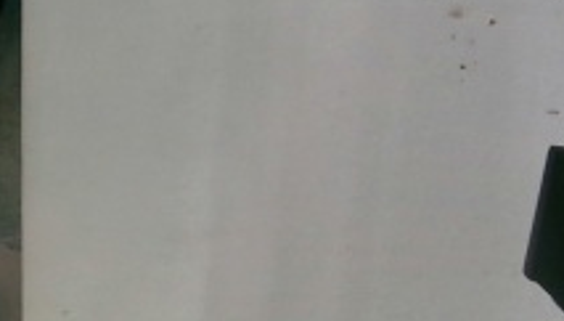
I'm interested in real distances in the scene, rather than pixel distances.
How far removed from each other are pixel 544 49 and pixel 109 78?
179 mm

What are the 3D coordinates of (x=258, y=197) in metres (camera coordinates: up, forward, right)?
(-0.016, 0.246, -0.011)

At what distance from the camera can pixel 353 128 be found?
0.810ft

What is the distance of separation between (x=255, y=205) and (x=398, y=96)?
0.244 ft

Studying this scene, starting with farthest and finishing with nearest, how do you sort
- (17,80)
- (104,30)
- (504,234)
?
(17,80) > (504,234) > (104,30)

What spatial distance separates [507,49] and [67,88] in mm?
183

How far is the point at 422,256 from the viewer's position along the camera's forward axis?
0.836 feet

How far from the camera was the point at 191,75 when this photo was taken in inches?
9.39

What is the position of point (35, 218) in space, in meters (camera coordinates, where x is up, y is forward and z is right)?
(-0.026, 0.238, -0.107)

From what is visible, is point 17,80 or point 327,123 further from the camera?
point 17,80

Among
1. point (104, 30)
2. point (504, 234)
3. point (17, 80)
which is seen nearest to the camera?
point (104, 30)

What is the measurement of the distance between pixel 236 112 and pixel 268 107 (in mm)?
13

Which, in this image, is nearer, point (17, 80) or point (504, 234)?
point (504, 234)

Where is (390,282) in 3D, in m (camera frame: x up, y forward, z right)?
(-0.051, 0.255, 0.044)

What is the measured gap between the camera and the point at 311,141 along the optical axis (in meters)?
0.246

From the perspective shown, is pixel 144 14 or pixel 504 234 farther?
pixel 504 234

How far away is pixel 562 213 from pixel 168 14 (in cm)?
17.9

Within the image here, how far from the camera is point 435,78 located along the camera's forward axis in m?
0.248

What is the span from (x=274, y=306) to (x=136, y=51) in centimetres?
12.3

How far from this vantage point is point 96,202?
240 millimetres

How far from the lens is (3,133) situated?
0.315 meters

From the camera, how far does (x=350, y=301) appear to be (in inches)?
10.00

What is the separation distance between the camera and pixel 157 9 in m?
0.235
